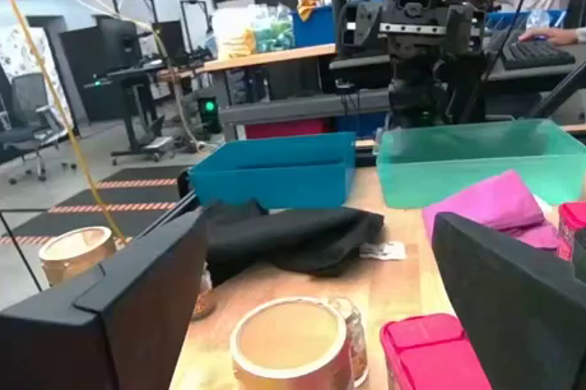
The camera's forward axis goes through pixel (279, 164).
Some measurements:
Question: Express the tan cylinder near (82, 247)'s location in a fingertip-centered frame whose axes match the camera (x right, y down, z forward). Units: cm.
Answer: [-17.5, 5.0, 23.3]

